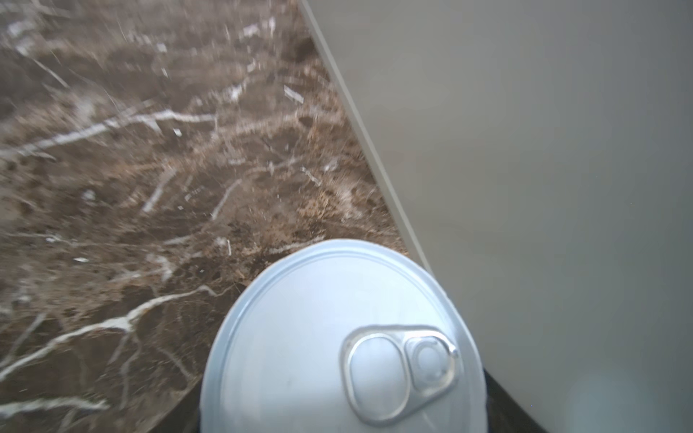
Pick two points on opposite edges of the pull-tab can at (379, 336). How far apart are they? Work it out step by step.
True span ≈ 7.9 cm
Edges: (216, 336), (471, 336)
Span in pixels = 471 − 216 = 255 px
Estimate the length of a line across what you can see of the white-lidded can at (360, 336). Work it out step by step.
True span ≈ 7.9 cm
Edges: (216, 336), (471, 336)
Span in pixels = 471 − 216 = 255 px
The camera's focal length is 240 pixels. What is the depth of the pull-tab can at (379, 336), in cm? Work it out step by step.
Depth = focal length × true span / span in pixels = 240 × 7.9 / 255 = 7.4 cm
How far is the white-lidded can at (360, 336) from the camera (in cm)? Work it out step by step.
Depth = focal length × true span / span in pixels = 240 × 7.9 / 255 = 7.4 cm
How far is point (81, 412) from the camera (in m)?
0.15
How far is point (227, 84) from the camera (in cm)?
25.6
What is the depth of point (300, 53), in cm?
28.7
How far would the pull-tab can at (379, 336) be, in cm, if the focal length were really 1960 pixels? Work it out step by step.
Depth = focal length × true span / span in pixels = 1960 × 7.9 / 255 = 60.7 cm
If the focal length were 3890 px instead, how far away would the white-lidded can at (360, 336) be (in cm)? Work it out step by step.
Depth = focal length × true span / span in pixels = 3890 × 7.9 / 255 = 120.5 cm
